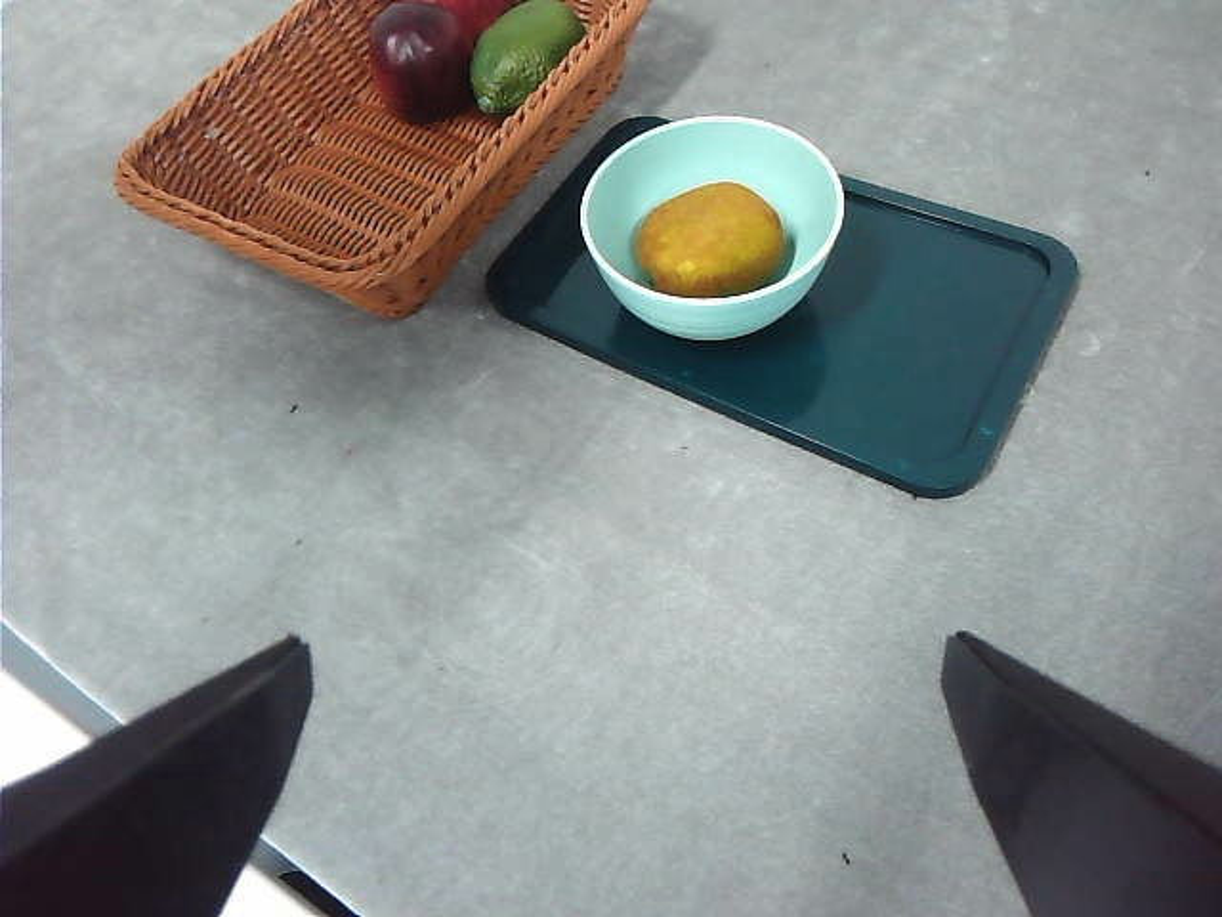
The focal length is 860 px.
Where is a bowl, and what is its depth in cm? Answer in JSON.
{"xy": [625, 190], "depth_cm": 43.0}
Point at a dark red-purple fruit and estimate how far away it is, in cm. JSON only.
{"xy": [421, 54], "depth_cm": 47.6}
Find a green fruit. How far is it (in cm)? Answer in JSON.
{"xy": [524, 54], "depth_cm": 47.2}
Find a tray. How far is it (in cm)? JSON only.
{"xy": [919, 363], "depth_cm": 40.3}
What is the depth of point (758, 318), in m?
0.39
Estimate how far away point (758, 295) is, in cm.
37.3
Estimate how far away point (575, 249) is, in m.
0.47
